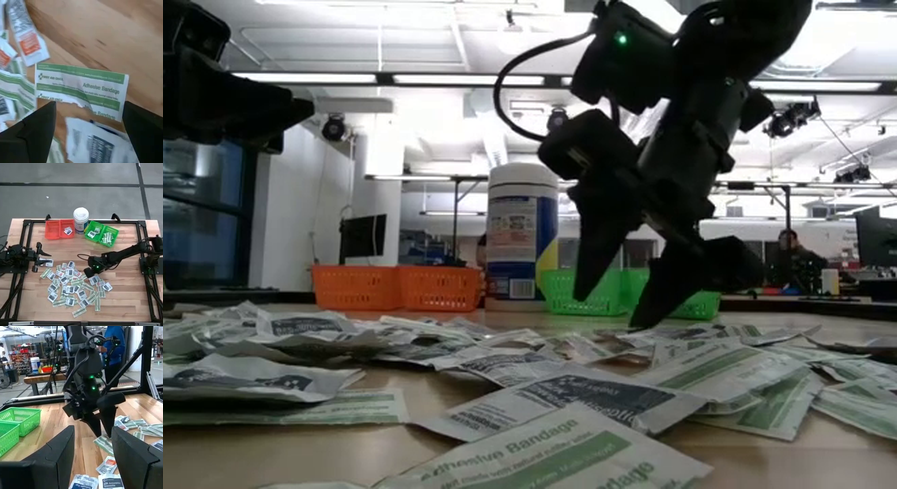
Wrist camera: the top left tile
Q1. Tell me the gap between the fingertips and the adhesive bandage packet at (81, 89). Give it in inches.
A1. Approx. 0.7 in

